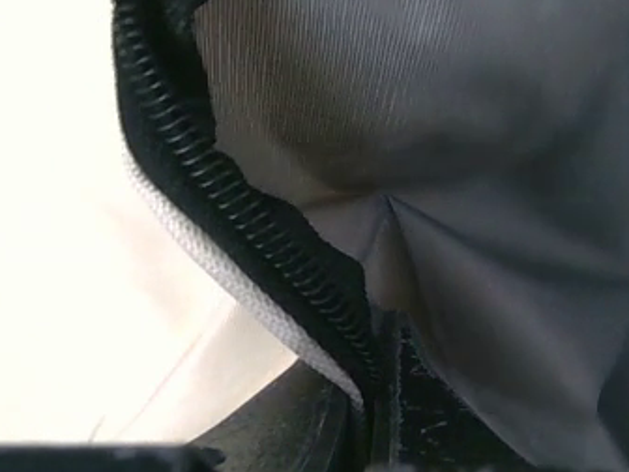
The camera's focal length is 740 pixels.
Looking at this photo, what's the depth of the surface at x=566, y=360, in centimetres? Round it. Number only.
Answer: 17
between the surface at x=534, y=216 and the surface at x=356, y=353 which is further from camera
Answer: surface at x=534, y=216
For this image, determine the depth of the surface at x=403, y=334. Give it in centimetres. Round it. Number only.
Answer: 12
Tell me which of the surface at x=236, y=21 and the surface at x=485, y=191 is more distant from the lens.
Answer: surface at x=485, y=191
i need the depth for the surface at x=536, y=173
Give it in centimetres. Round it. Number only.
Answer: 16
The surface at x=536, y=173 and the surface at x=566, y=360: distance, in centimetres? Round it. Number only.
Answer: 5
